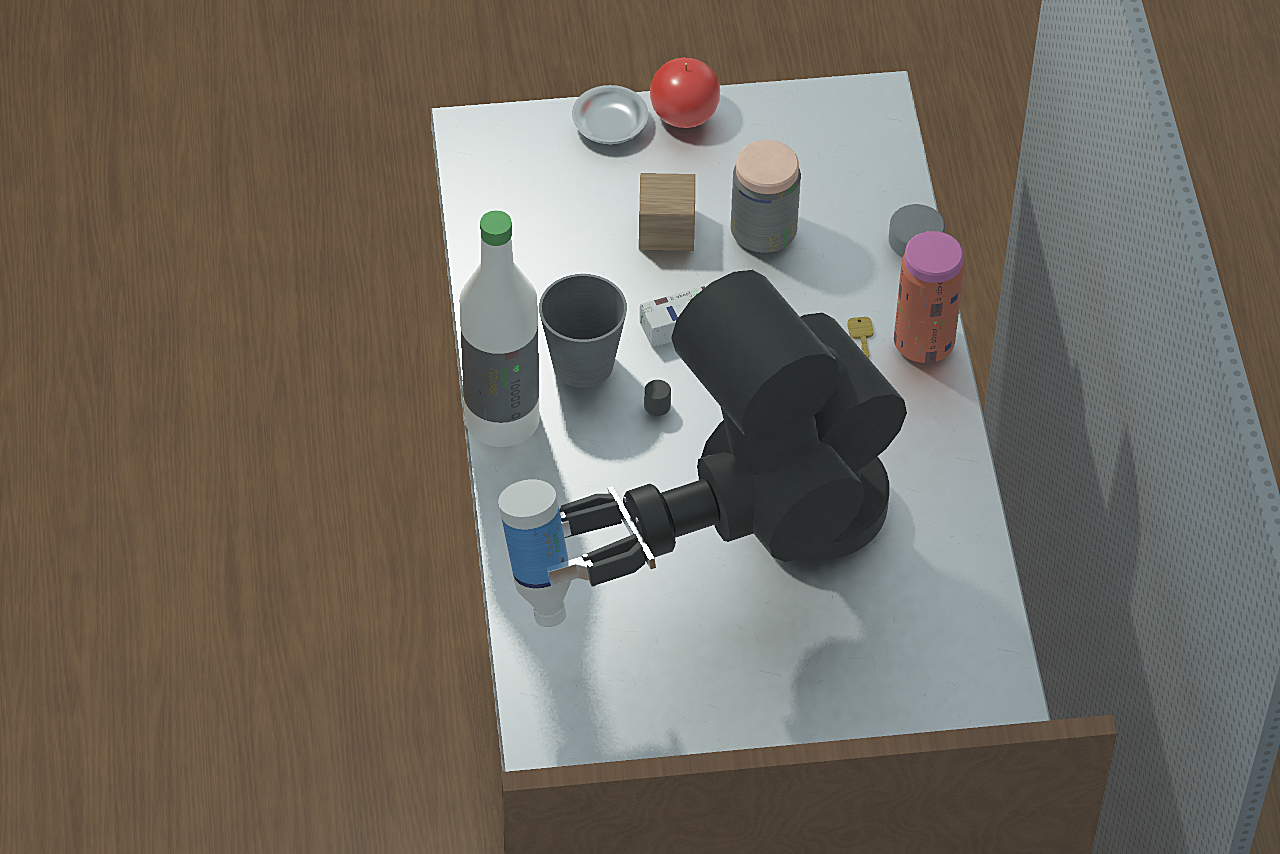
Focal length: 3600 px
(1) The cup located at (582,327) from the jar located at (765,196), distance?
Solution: 0.23 metres
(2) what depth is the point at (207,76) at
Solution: 5.17 metres
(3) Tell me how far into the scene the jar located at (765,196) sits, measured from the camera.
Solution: 3.70 metres
